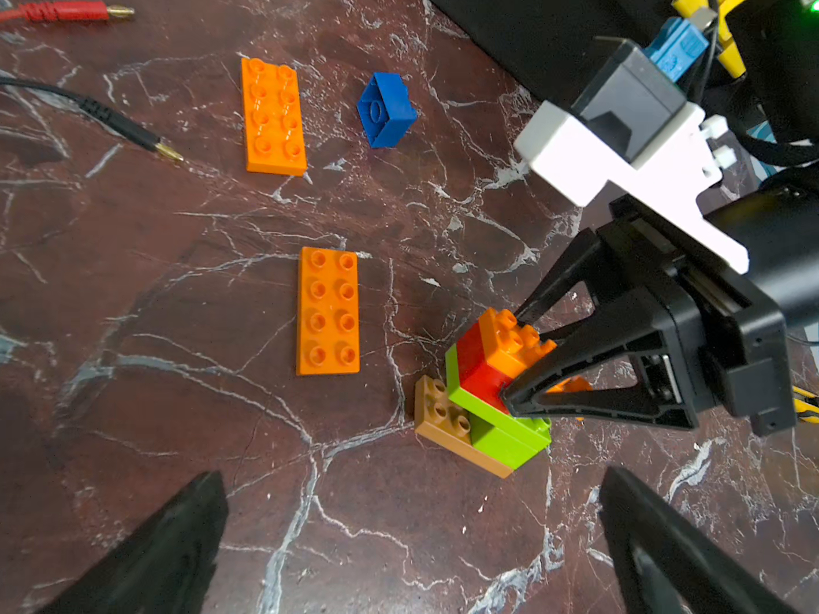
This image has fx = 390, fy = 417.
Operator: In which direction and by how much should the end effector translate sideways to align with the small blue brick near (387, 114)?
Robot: 1.2cm left or so.
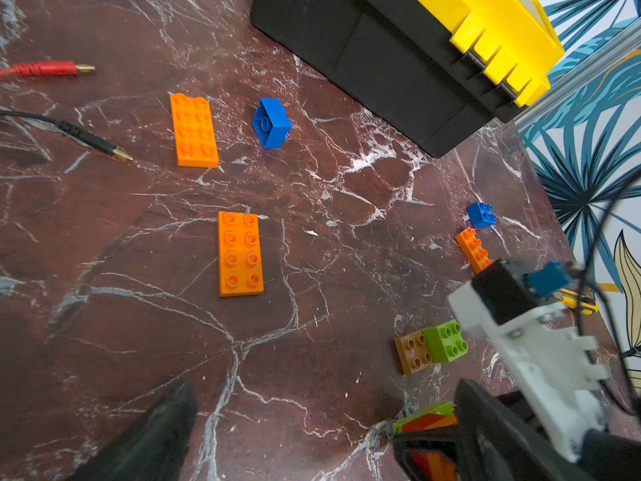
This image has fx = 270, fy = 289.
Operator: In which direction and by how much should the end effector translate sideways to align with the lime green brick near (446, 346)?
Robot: 11.8cm right or so.
